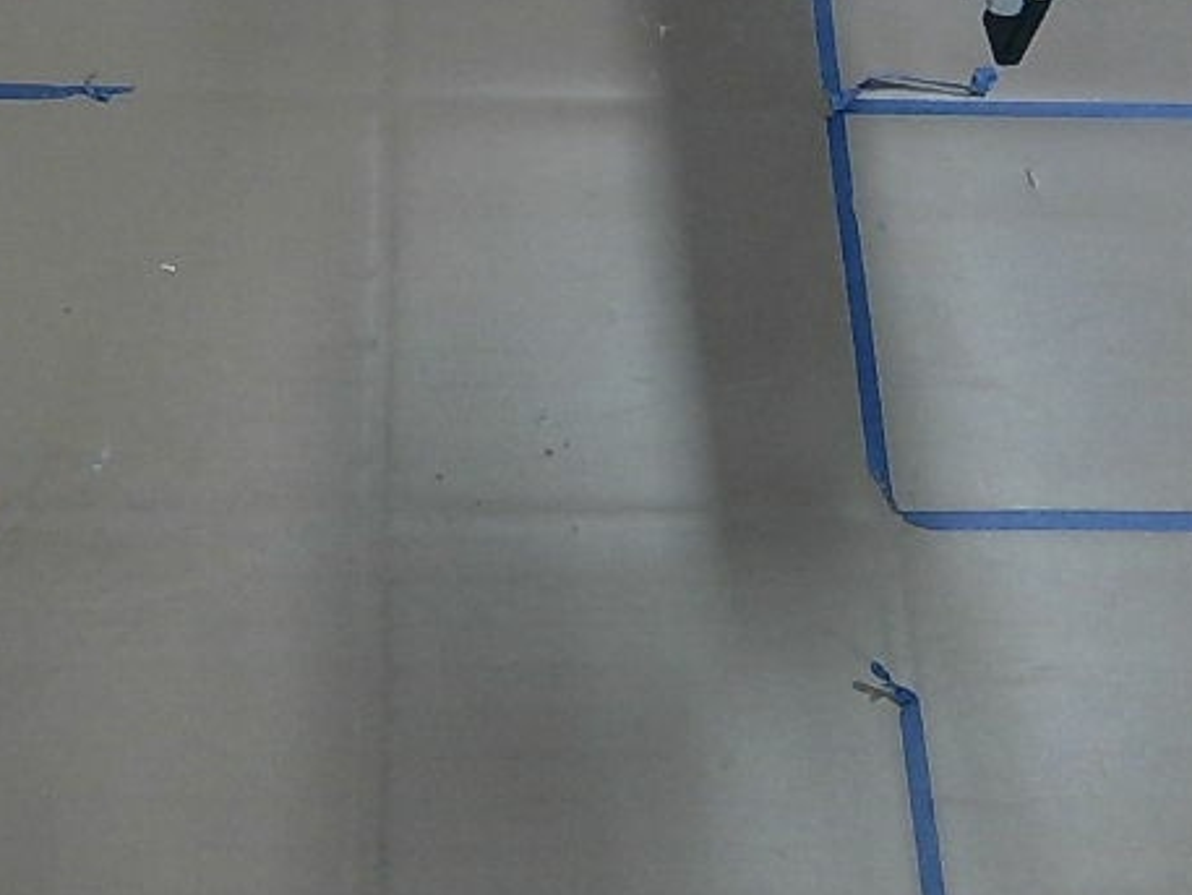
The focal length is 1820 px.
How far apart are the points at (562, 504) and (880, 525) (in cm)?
15.2
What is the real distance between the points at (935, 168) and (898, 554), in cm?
22.1
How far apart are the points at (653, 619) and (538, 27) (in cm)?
33.9
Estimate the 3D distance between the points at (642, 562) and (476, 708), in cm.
10.4
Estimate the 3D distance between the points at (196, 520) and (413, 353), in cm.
13.3
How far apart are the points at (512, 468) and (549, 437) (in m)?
0.02
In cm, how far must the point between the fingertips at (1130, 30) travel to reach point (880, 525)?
32.5
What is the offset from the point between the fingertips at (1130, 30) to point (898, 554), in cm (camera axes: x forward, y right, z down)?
23.9, -3.0, 21.8
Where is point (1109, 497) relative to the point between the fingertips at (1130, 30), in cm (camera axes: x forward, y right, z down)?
25.9, 7.6, 19.4
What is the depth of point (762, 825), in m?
0.79
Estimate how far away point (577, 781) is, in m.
0.80
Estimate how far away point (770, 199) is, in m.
0.95
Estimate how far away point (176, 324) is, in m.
0.90
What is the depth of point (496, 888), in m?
0.77
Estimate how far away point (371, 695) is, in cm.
81.3
